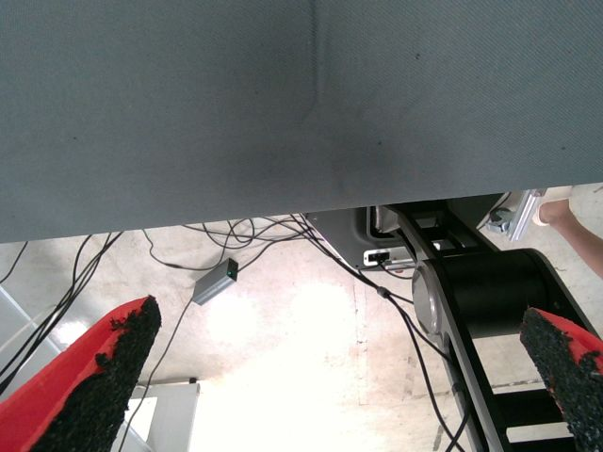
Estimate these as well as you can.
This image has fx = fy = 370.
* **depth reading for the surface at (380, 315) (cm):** 175.0
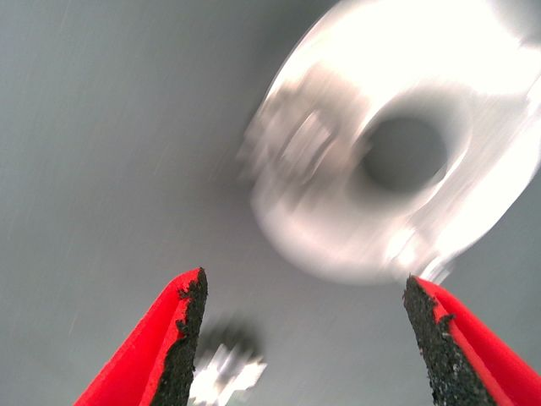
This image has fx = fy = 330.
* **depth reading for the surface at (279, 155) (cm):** 14.6
